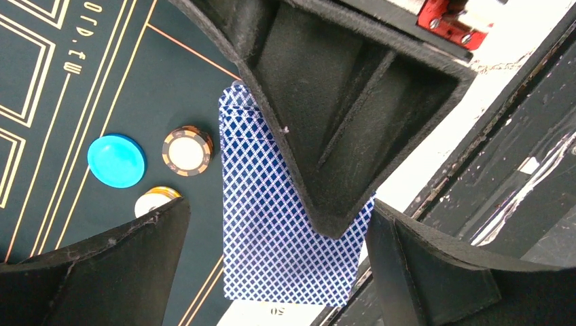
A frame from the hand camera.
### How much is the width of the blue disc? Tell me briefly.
Roughly 2.0 inches.

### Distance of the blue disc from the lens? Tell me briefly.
About 10.3 inches from the camera.

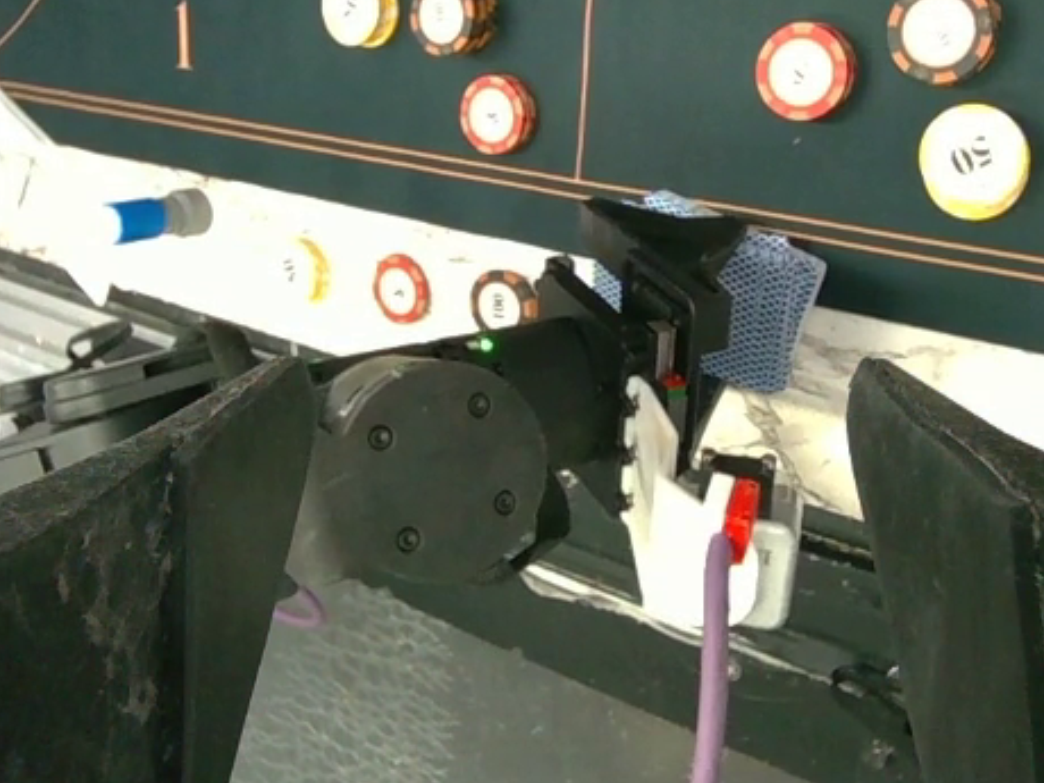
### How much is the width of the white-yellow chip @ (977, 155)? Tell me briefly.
Roughly 1.6 inches.

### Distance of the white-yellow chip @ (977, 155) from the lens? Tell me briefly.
About 15.0 inches from the camera.

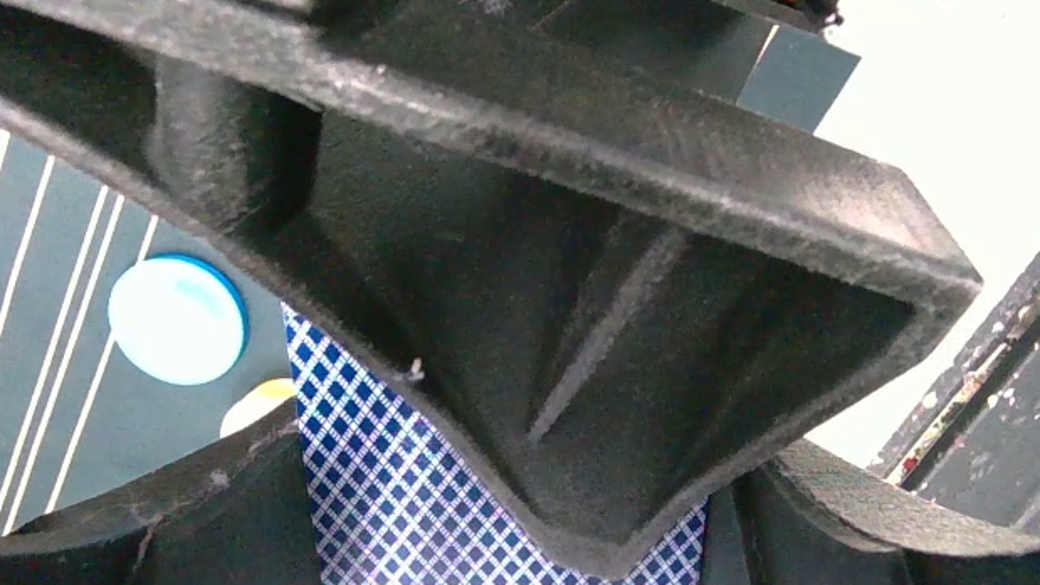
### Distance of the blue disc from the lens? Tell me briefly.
About 10.6 inches from the camera.

